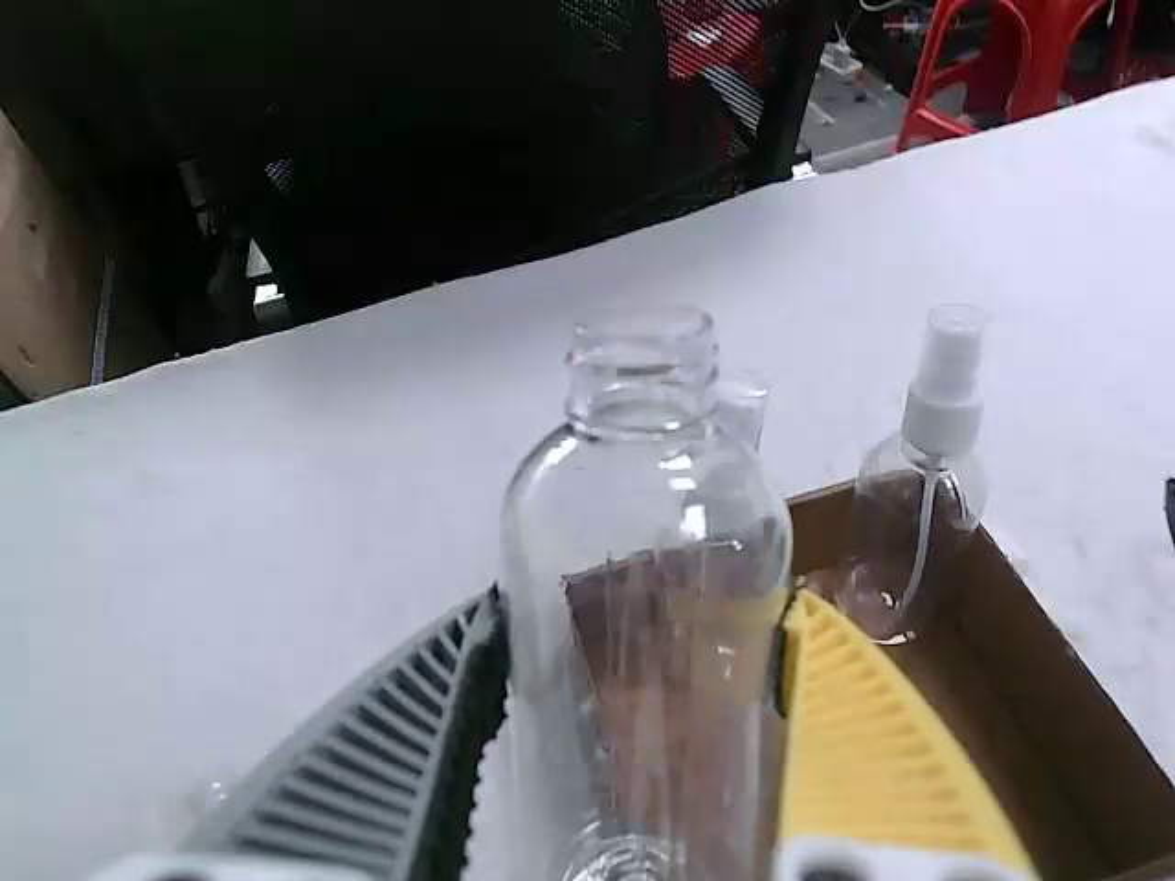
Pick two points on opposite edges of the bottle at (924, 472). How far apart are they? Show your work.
True size: about 4.2 cm
Endpoints: (869, 452), (984, 495)
Size in the image = sqrt((984 - 869)^2 + (495 - 452)^2) = 123 px
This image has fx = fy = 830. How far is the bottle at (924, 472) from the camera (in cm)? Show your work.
Distance from the camera = focal length * true size / size in the image = 830 * 4.2 / 123 = 28.3 cm
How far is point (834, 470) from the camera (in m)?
0.387
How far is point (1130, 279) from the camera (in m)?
0.437
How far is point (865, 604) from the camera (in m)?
0.332
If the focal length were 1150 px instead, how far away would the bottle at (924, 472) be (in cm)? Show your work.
Distance from the camera = focal length * true size / size in the image = 1150 * 4.2 / 123 = 39.3 cm
